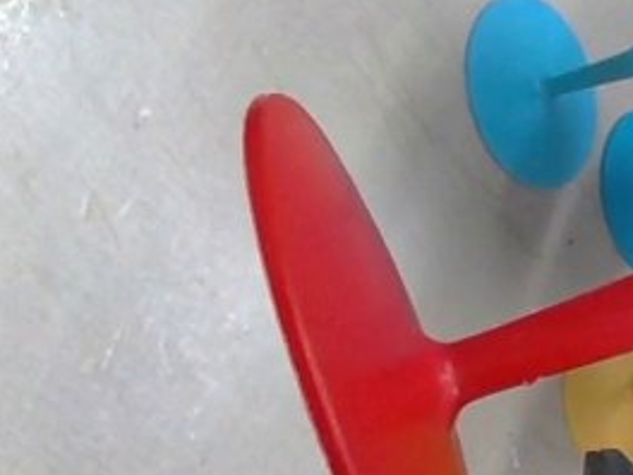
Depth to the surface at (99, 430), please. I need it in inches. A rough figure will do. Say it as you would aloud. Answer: eleven inches
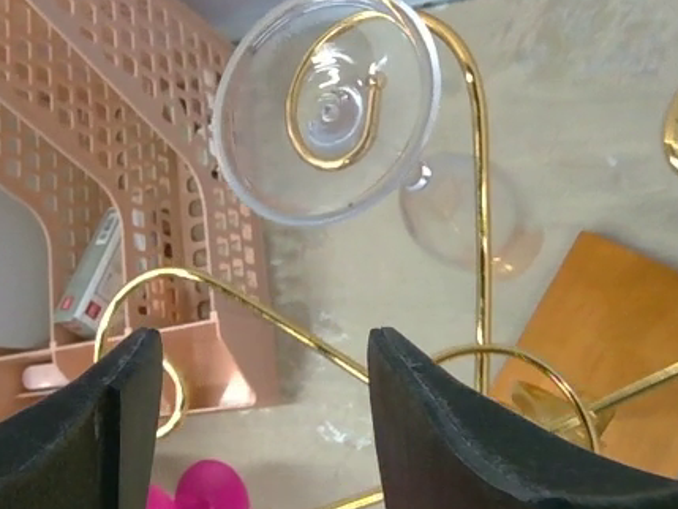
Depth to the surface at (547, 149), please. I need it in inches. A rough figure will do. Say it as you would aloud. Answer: twenty inches
